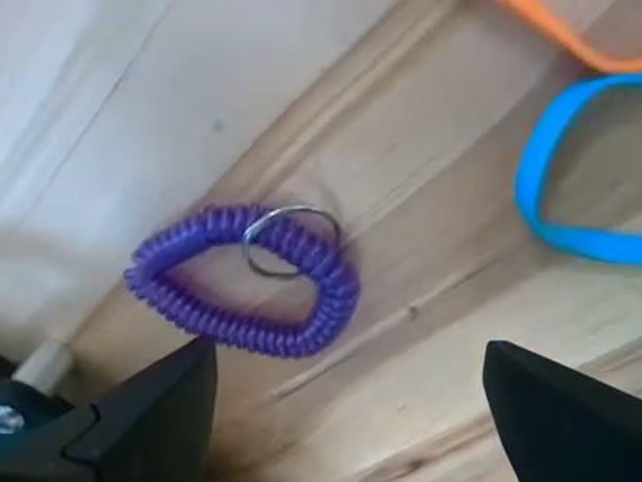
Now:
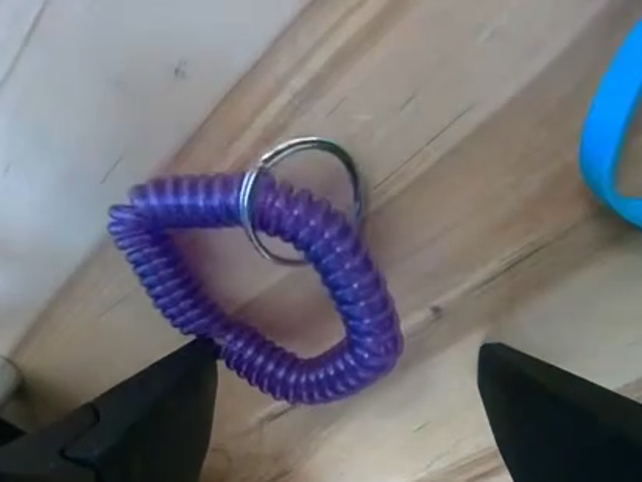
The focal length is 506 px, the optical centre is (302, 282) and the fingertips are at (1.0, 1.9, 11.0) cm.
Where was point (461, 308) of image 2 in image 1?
[432, 309]
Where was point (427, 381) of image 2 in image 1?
[406, 369]
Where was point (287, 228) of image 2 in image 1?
[284, 246]
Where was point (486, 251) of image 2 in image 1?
[450, 265]
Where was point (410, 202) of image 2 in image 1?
[390, 226]
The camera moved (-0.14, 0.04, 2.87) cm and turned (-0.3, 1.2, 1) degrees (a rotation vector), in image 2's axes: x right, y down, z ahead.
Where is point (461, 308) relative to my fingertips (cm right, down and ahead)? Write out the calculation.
In image 1: (432, 309)
Lens distortion: small
Without the rotation = (432, 309) rotated by (0.3, -1.2, -1) degrees = (421, 304)
Disparity in x = 421 - 461 = -40 px
Pixels from centre = 421 - 302 = 119 px
Depth = (focal length * move right - pixels from centre * move ahead) / disparity = (506 * (-0.14) - 119 * 2.87) / (-40) = (-70.84 - 341.53) / (-40) = -412.37 / (-40) = 10.3 cm
Right of the camera = (x - centre x) * depth / focal length = (461 - 302) * 10.3 / 506 = 3.2 cm
Down from the camera = (y - centre y) * depth / focal length = (308 - 282) * 10.3 / 506 = 0.5 cm
From the fingertips = (right, down, depth) - fingertips = (3.2, 0.5, 10.3) - (1.0, 1.9, 11.0) = (2.2, -1.4, -0.7) cm
Between the fingers? maybe
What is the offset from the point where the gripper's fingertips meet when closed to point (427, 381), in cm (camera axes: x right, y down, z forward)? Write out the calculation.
In image 1: (406, 369)
Lens distortion: small
Without the rotation = (406, 369) rotated by (0.3, -1.2, -1) degrees = (396, 364)
Disparity in x = 396 - 427 = -31 px
Pixels from centre = 396 - 302 = 94 px
Depth = (focal length * move right - pixels from centre * move ahead) / disparity = (506 * (-0.14) - 94 * 2.87) / (-31) = (-70.84 - 269.78) / (-31) = -340.62 / (-31) = 11.0 cm
Right of the camera = (x - centre x) * depth / focal length = (427 - 302) * 11.0 / 506 = 2.7 cm
Down from the camera = (y - centre y) * depth / focal length = (381 - 282) * 11.0 / 506 = 2.2 cm
From the fingertips = (right, down, depth) - fingertips = (2.7, 2.2, 11.0) - (1.0, 1.9, 11.0) = (1.7, 0.3, 0.0) cm
Between the fingers? yes
